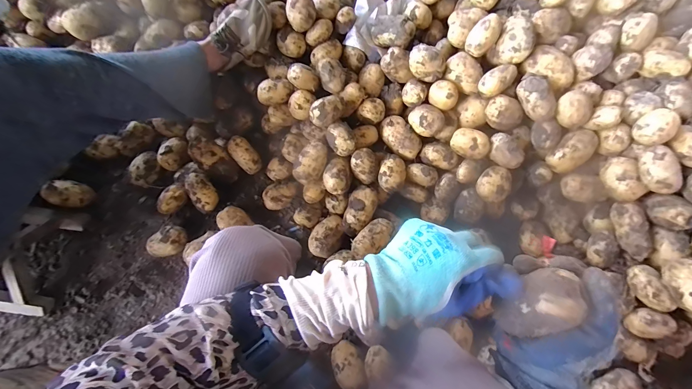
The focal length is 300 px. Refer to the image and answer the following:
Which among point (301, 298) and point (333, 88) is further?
point (333, 88)

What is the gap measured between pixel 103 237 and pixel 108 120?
34.6 centimetres

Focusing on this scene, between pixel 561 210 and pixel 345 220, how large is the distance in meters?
0.561

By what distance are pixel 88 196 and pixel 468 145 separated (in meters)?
1.009

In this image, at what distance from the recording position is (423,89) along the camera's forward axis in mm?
749

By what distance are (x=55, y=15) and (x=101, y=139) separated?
2.139 ft

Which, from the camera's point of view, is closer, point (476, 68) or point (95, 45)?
point (476, 68)

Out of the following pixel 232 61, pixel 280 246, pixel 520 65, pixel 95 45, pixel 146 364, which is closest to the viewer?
pixel 146 364

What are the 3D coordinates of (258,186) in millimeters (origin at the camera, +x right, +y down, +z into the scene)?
(-249, -24, 847)

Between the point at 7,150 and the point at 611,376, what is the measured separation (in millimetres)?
1261

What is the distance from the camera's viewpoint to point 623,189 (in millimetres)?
656

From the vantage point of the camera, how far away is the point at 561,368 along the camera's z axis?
27.0cm

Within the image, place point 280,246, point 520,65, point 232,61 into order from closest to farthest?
point 280,246, point 520,65, point 232,61

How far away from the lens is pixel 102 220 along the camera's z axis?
80.5 cm

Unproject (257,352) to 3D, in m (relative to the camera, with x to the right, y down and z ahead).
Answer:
(-0.076, 0.136, 0.257)

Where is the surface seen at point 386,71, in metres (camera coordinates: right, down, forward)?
(0.104, -0.318, 0.773)

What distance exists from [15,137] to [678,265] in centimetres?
125.1

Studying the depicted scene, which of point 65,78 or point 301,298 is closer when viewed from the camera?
point 301,298

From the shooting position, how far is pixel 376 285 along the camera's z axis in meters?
0.279

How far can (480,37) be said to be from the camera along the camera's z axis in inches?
26.98

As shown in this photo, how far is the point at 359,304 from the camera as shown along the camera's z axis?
0.272 meters

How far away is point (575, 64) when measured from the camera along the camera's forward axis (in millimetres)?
688

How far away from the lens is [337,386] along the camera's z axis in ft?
2.111
